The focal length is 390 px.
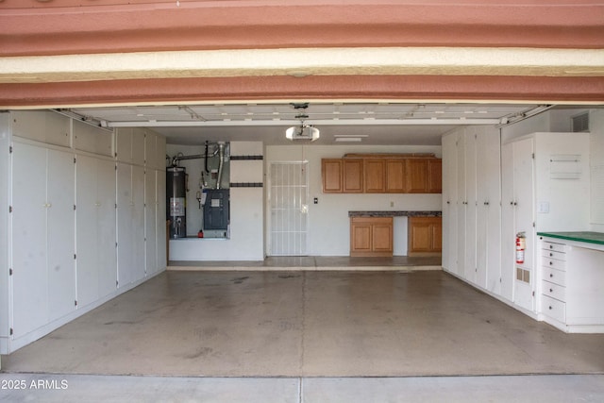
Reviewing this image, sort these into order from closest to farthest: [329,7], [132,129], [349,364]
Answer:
[329,7] < [349,364] < [132,129]

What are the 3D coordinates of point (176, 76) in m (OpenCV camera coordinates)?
(-0.82, -0.82, 2.55)

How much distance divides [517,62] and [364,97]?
3.22 feet

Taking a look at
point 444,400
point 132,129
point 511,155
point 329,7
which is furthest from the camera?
point 132,129

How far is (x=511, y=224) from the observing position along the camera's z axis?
5023mm

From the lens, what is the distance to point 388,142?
347 inches

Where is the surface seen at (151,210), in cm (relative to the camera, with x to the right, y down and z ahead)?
(-271, 17, 700)

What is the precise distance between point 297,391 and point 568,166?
3.97 meters

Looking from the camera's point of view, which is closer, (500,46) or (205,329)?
(500,46)

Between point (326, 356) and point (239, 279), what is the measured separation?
11.8 ft

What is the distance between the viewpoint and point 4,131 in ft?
11.8

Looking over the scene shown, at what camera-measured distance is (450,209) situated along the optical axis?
7.18 m

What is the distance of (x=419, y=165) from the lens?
9062mm

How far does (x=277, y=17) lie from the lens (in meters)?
2.12

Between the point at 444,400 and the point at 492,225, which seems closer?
the point at 444,400

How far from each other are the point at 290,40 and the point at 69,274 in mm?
3938

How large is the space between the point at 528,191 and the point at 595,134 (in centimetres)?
95

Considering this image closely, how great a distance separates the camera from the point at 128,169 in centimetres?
612

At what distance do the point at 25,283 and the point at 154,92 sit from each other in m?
2.50

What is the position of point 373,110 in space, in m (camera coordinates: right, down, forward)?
(0.84, -1.07, 4.58)

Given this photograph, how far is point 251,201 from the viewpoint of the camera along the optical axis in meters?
8.52

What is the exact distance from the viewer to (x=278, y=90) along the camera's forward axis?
2734mm

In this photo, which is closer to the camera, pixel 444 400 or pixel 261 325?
pixel 444 400
